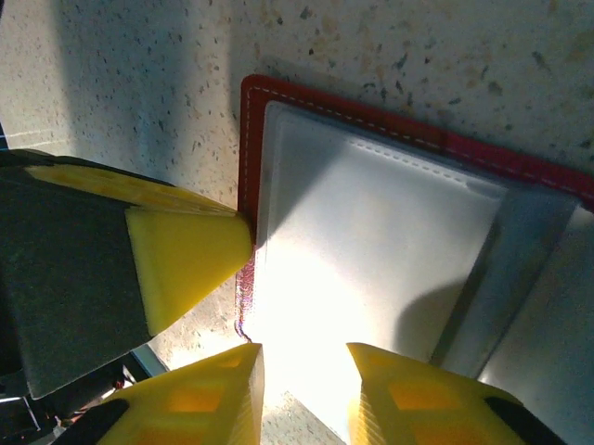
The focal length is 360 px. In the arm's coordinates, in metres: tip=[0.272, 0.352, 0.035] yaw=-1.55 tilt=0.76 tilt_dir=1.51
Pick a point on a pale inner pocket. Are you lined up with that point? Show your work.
Pale inner pocket: pixel (372, 232)
Spot straight below the gripper: (337, 334)
Gap right in the image ≈ 0.010 m
Gap up in the image ≈ 0.035 m
Image right, in the arm's axes = (cos(yaw), sin(yaw)) = (cos(-1.55), sin(-1.55)) = (0.021, -1.000)
Image up, in the arm's axes = (-sin(yaw), cos(yaw)) = (1.000, 0.021)
Move = gap right × image right + gap up × image up = 0.010 × (0.021, -1.000) + 0.035 × (1.000, 0.021) = (0.035, -0.009) m
Goal = tip + move = (0.272, 0.352) + (0.035, -0.009) = (0.307, 0.343) m
Distance to move = √(0.035² + (-0.009)²) = 0.036 m
Lined up (within 0.02 m)? 0.036 ≥ 0.02, so no
